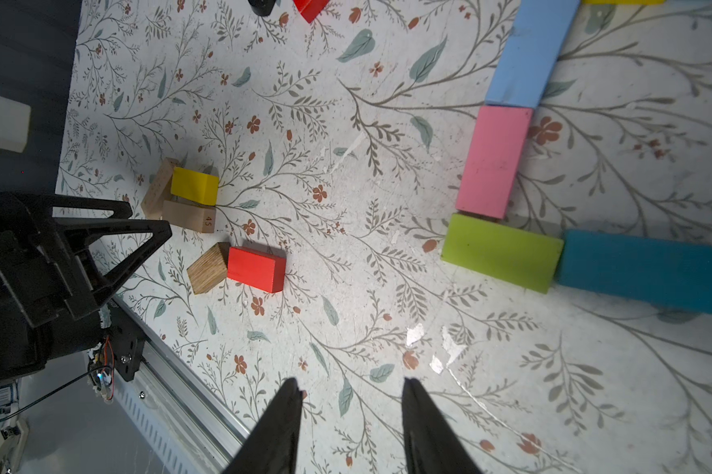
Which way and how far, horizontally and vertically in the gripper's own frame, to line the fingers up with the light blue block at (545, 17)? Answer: 4.1 in right; 4.8 in up
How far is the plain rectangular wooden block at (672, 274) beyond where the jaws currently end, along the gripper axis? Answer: 1.9 in
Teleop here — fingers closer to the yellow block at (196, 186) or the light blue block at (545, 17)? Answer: the light blue block
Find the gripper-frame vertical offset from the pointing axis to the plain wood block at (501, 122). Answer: 2.9 in up
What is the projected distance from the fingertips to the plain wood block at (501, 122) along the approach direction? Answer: 4.4 in
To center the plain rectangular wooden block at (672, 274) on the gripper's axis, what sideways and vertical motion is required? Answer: 6.0 in right; 0.6 in up
